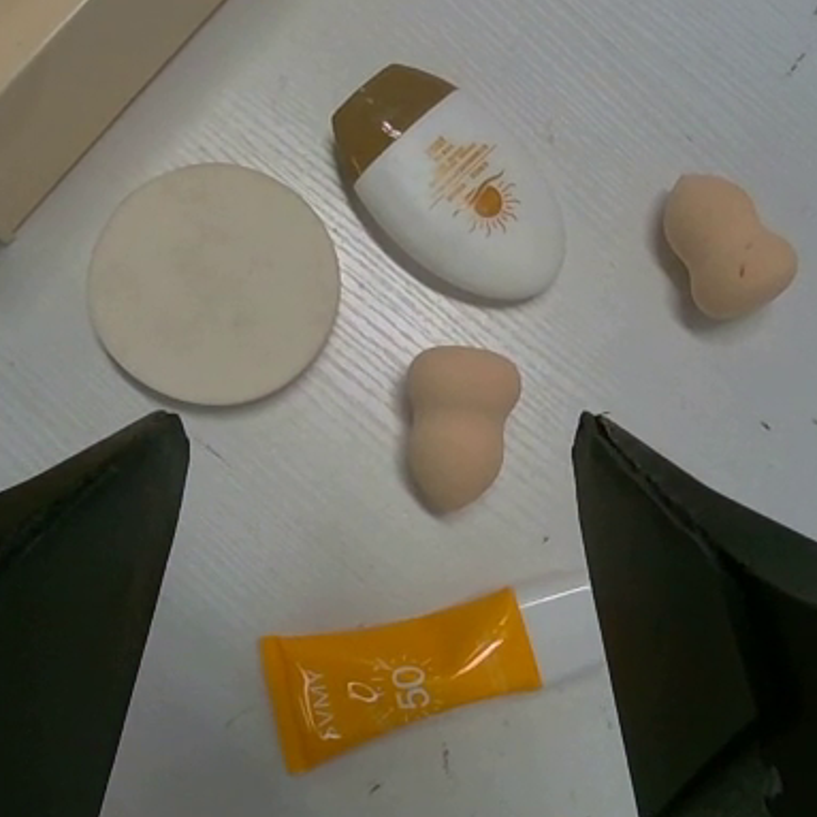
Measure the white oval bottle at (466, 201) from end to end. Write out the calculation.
Real size ~ 9.9 cm
Edge pixels: (357, 93), (549, 284)
Size in the image = sqrt((549 - 357)**2 + (284 - 93)**2) = 271 px
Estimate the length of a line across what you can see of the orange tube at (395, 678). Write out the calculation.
Real size ~ 8.7 cm
Edge pixels: (274, 707), (532, 647)
Size in the image = sqrt((532 - 274)**2 + (707 - 647)**2) = 265 px
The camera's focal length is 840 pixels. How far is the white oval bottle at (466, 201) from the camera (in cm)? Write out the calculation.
Depth = focal length * real size / size in the image = 840 * 9.9 / 271 = 30.7 cm
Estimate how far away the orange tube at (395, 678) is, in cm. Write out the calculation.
Depth = focal length * real size / size in the image = 840 * 8.7 / 265 = 27.6 cm
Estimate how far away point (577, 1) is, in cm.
34.5
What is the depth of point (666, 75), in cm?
34.4
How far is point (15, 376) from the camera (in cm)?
29.2
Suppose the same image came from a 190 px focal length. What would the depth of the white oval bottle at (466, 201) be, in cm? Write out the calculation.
Depth = focal length * real size / size in the image = 190 * 9.9 / 271 = 6.9 cm
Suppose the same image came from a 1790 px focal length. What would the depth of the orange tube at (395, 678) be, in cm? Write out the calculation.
Depth = focal length * real size / size in the image = 1790 * 8.7 / 265 = 58.8 cm
